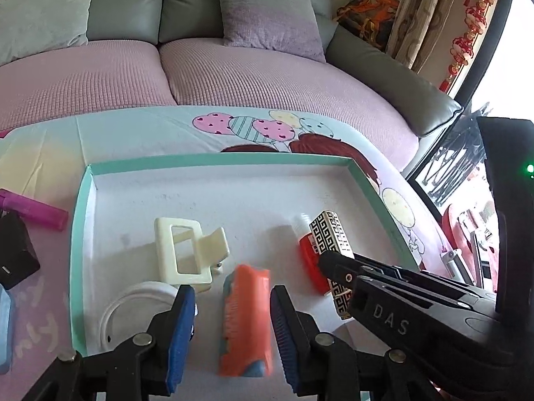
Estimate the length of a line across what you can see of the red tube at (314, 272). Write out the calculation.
Real size: about 5.2 cm
Edges: (302, 236), (323, 295)
Size in pixels = sqrt((323 - 302)^2 + (295 - 236)^2) = 63 px
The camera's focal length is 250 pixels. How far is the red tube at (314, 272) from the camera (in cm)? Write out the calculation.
Depth = focal length * real size / size in pixels = 250 * 5.2 / 63 = 20.6 cm
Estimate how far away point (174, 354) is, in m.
0.075
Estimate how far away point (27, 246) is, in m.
0.149
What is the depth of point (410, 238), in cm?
25.5
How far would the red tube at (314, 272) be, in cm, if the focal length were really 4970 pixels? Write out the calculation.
Depth = focal length * real size / size in pixels = 4970 * 5.2 / 63 = 410.2 cm
